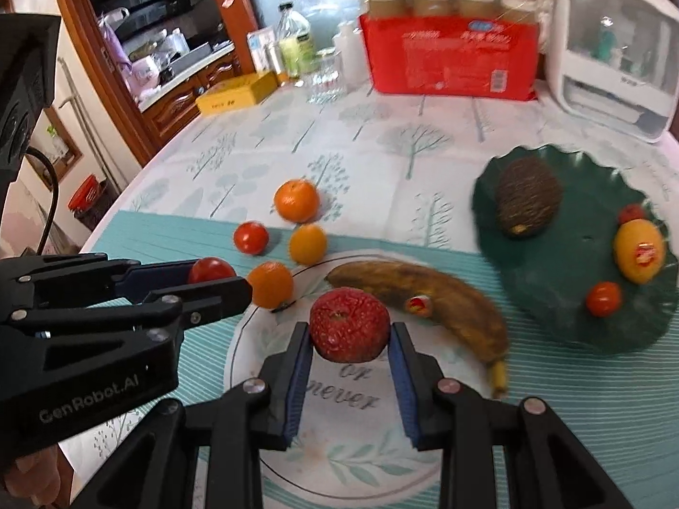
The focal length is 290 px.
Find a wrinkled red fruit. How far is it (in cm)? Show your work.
Location: (349, 325)
Edge pixels: (309, 325), (390, 325)
Apparent size = 390 - 309 = 81 px
Physical size: about 3.2 cm
Distance from the camera = focal length * physical size / apparent size = 290 * 3.2 / 81 = 11.5 cm
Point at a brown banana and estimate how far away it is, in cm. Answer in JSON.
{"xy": [461, 308], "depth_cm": 17.7}
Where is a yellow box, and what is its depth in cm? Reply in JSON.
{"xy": [243, 91], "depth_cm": 52.1}
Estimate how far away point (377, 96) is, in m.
0.455
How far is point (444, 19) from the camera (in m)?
0.304
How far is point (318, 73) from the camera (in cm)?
44.2
